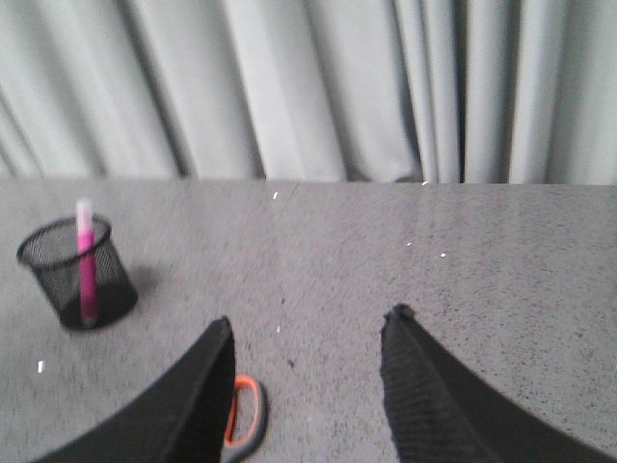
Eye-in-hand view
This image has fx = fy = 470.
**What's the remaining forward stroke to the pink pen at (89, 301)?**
33 centimeters.

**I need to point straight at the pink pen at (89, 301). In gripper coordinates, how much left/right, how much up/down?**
Left: 22 centimeters; down: 17 centimeters.

